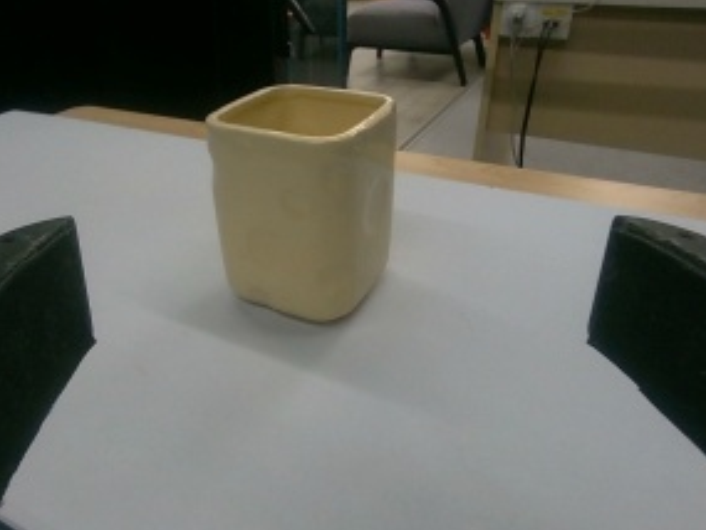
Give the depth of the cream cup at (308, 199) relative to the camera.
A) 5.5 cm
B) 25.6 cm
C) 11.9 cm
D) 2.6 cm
B
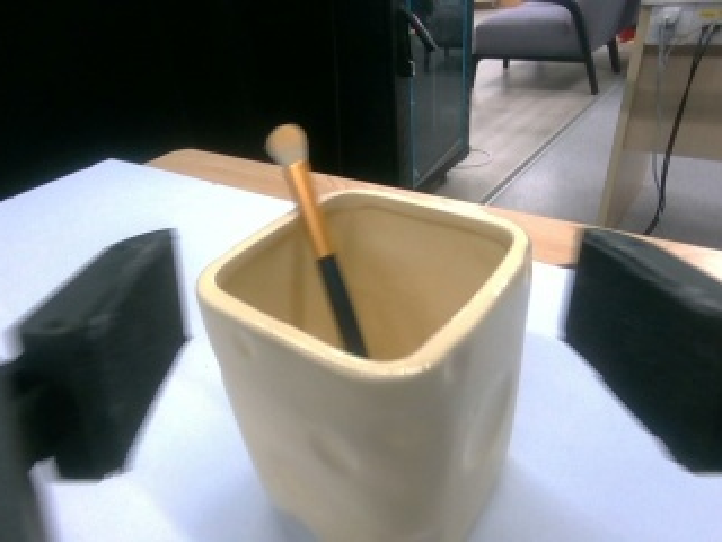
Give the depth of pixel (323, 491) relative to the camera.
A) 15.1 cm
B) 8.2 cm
A
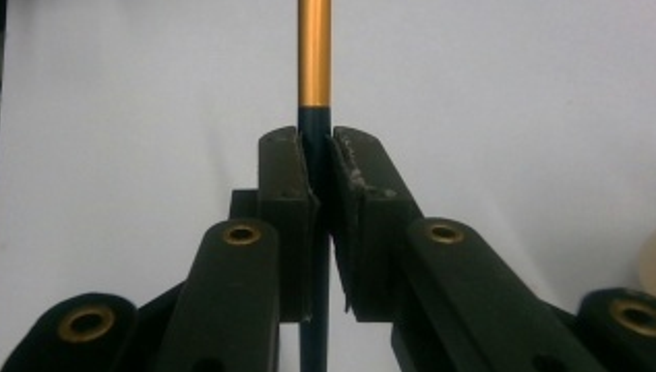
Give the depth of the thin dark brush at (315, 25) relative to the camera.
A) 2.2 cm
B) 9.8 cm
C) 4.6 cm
B
